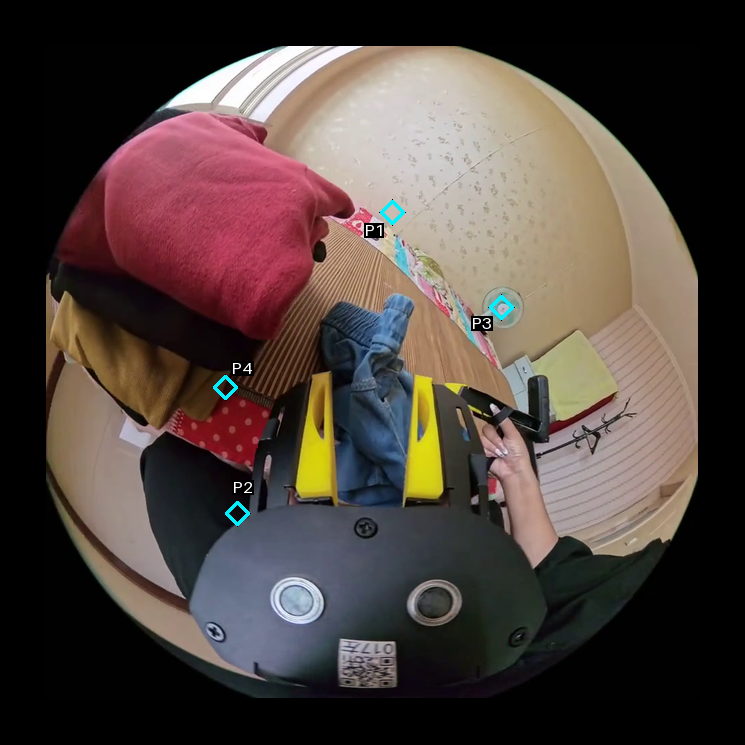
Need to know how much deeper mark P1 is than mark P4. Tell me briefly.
Close to 1.03 m.
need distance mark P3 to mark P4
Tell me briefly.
Around 1.93 m.
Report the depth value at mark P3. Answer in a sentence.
It's roughly 1.44 m from the lens.
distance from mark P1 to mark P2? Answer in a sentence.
That's roughly 1.89 m.
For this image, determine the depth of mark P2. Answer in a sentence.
I'd estimate 0.16 m.
